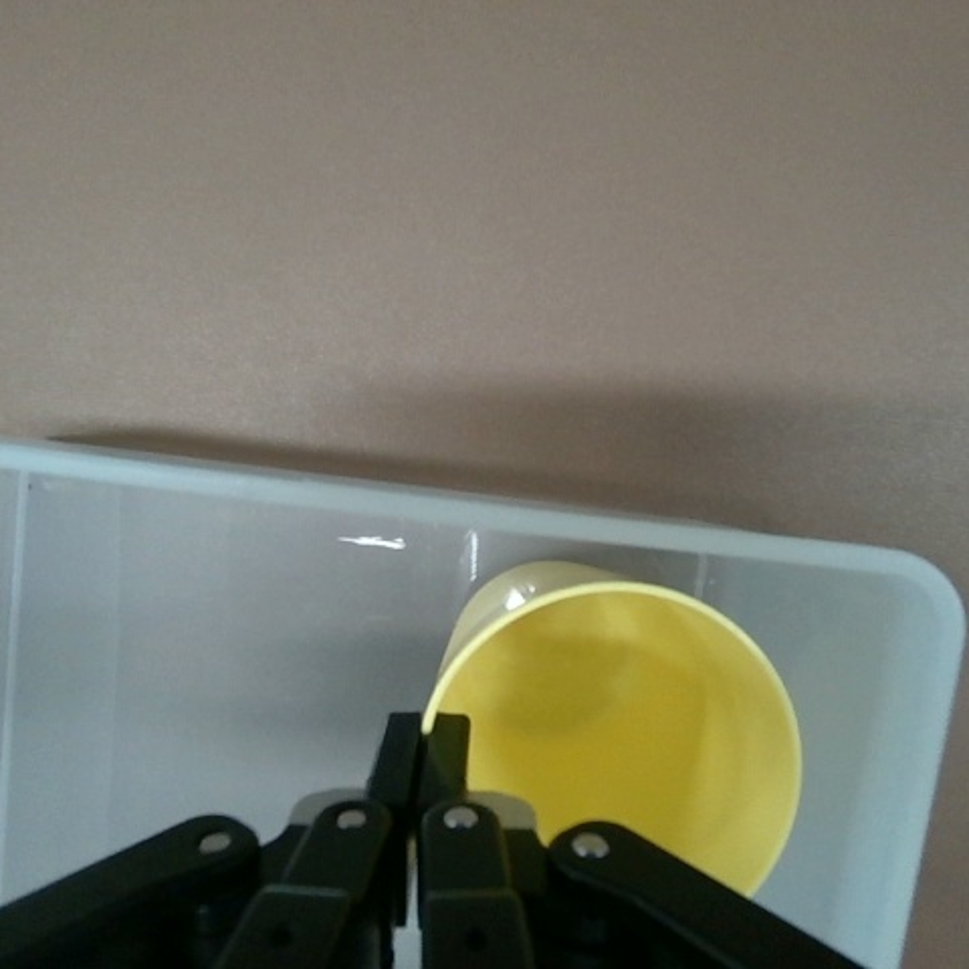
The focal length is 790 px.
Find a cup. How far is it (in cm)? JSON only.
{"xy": [622, 705], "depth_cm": 22.8}
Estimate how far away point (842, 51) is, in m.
0.227
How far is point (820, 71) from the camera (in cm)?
22.7
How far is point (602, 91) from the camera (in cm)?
22.9
